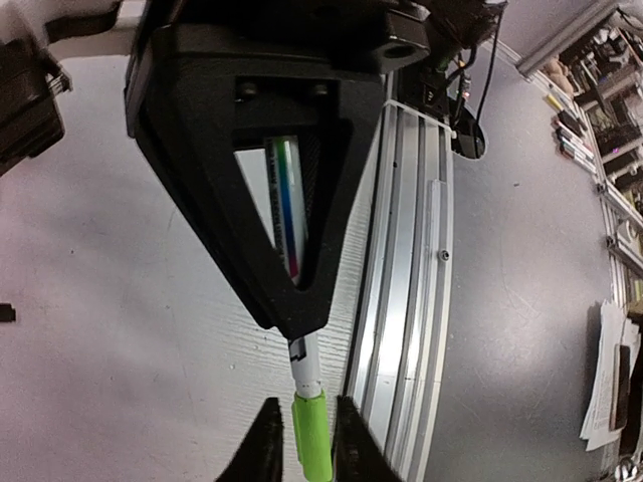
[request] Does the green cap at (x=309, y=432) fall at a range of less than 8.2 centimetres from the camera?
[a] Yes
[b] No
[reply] [b]
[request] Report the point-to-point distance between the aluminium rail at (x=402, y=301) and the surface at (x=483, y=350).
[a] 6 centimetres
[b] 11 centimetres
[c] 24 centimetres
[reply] [b]
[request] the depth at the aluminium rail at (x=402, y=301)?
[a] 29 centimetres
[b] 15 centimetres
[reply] [a]
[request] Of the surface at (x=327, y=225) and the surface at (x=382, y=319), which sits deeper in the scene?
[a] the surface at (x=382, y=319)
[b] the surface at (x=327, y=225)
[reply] [a]
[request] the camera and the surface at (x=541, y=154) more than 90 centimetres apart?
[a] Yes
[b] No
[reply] [b]
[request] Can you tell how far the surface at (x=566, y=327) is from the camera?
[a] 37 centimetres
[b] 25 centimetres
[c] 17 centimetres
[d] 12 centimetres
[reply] [a]
